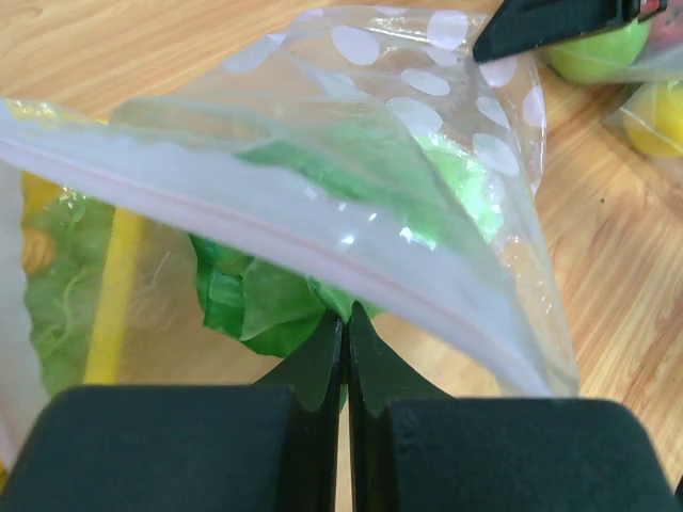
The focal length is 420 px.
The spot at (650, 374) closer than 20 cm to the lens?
no
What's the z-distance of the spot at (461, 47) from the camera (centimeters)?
about 26.4 cm
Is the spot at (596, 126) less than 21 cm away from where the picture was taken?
no
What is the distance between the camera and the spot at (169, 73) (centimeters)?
about 29.2 cm
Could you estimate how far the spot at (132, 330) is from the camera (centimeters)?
about 23.6 cm
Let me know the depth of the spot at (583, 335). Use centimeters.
about 32.5 cm
